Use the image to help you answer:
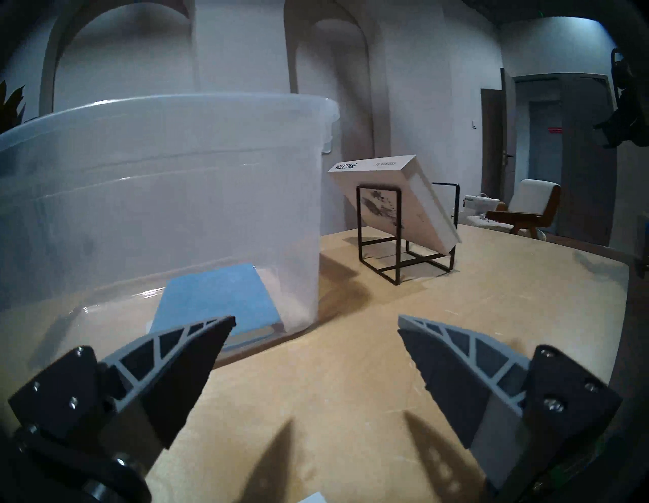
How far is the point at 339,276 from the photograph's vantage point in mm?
407

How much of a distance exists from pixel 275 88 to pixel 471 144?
248.3 centimetres

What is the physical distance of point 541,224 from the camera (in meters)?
1.780

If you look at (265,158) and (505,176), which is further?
(505,176)

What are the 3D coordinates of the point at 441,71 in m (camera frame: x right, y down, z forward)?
(1.060, -1.548, 1.892)

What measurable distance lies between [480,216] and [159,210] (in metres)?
2.509

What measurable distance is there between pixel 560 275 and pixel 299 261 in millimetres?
420

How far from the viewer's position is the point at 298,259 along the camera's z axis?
0.775 feet

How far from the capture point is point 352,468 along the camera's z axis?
134mm

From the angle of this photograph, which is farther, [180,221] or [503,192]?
[503,192]

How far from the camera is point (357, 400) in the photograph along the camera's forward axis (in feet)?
0.605

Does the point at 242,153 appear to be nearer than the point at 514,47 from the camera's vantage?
Yes

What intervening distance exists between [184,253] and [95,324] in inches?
3.57

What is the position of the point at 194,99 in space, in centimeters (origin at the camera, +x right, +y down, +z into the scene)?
(-8.0, -9.6, 14.4)

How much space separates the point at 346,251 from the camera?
522 mm

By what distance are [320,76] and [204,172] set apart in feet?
5.950

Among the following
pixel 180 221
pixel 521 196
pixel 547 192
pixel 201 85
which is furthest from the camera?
pixel 521 196

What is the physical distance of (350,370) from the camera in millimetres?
217

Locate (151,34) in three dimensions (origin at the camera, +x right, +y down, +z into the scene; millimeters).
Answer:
(-906, -1164, 1024)

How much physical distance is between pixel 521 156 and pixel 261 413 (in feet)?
19.905

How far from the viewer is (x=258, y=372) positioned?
0.723 ft

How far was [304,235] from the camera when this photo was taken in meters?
0.232

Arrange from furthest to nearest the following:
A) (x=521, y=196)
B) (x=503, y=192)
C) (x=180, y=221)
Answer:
(x=503, y=192), (x=521, y=196), (x=180, y=221)
